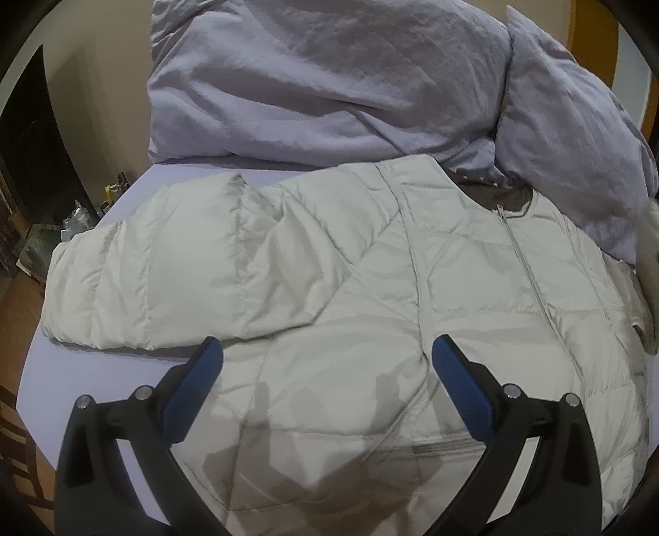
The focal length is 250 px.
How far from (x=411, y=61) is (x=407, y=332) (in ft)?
1.074

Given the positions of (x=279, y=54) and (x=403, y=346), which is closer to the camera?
(x=403, y=346)

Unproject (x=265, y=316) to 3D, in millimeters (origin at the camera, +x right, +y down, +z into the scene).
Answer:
(-41, 30, 159)

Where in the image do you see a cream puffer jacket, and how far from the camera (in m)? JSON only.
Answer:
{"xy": [371, 297], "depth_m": 0.186}

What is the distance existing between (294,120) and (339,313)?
0.280 metres

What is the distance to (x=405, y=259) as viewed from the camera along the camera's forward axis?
0.719 ft

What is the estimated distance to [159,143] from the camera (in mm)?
349

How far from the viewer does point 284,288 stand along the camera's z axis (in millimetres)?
174

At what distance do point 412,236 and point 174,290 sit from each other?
0.218 meters

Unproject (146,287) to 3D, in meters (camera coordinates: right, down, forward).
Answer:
(-0.153, 0.016, 0.172)

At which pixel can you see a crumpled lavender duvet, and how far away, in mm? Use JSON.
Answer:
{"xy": [350, 78], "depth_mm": 267}

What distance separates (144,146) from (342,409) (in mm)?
824

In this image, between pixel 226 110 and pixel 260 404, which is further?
pixel 226 110

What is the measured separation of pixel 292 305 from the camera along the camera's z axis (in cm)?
16.9

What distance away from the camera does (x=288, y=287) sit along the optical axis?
176 mm

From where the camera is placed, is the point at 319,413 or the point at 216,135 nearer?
the point at 319,413

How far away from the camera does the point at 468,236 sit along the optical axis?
240mm

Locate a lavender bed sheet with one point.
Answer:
(70,388)

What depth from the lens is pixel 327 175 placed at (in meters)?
0.282

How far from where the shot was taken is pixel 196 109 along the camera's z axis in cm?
29.0
